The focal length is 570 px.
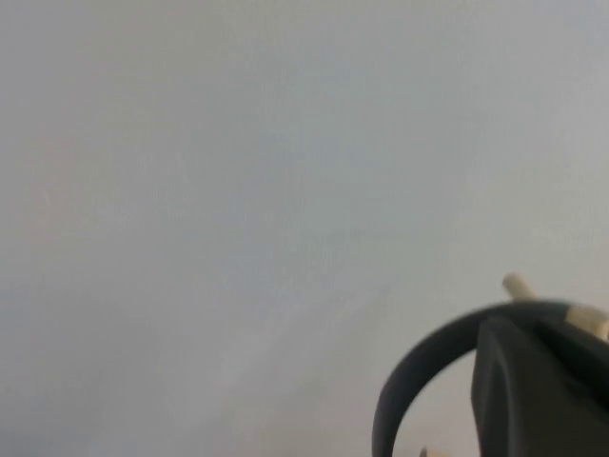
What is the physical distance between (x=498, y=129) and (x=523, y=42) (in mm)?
62

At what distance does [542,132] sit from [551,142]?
1.1cm

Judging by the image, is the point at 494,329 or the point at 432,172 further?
the point at 432,172

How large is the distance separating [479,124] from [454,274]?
124mm

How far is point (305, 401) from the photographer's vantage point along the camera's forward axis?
52.6 centimetres

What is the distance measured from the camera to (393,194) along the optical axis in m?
0.453

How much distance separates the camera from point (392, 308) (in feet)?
1.605

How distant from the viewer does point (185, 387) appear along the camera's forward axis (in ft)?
1.694

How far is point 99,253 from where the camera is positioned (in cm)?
46.4

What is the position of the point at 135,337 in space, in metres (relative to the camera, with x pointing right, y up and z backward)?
(-0.139, -0.087, -0.495)

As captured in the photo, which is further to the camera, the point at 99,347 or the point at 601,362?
the point at 99,347

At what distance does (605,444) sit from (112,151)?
1.388ft

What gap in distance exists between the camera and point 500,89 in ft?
1.387

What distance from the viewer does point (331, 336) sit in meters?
0.499

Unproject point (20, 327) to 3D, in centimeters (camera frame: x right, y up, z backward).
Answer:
(-23.3, -7.7, -48.7)

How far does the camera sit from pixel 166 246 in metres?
0.464

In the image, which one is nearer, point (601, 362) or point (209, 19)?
point (601, 362)

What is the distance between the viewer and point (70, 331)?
19.30 inches

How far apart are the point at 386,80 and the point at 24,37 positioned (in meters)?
0.261

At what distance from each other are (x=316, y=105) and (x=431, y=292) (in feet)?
0.600

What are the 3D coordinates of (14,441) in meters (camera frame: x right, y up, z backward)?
(-0.260, -0.188, -0.532)
